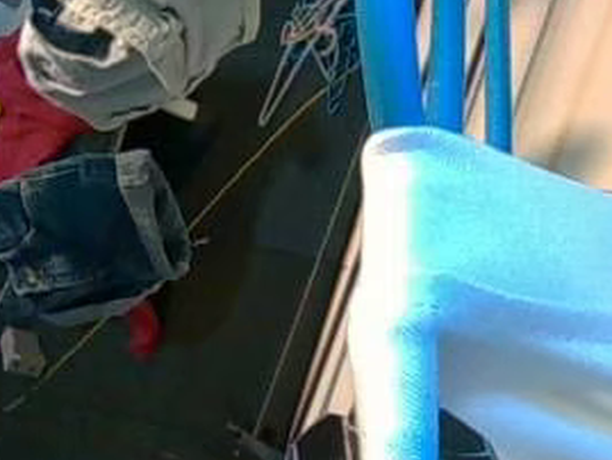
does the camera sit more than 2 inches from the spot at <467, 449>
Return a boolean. True
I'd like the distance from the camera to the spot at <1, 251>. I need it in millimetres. 1022 millimetres.
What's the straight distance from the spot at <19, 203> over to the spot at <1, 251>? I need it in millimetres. 58 millimetres.
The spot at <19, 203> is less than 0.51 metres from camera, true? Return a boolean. False
